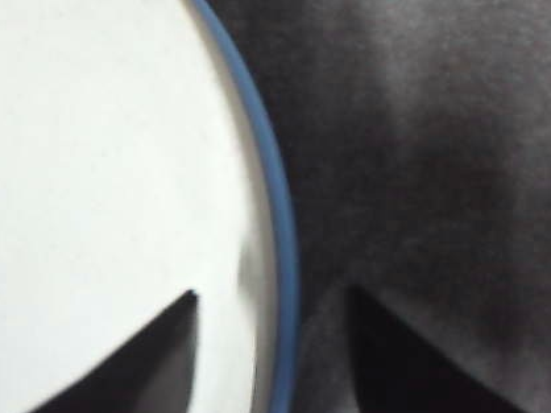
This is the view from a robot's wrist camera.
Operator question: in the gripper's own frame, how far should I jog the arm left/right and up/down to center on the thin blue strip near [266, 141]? left by 0.1in and up by 1.3in
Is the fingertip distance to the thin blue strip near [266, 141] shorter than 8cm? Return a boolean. true
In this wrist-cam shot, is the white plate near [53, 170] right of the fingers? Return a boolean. false
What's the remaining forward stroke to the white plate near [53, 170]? approximately 2.0in
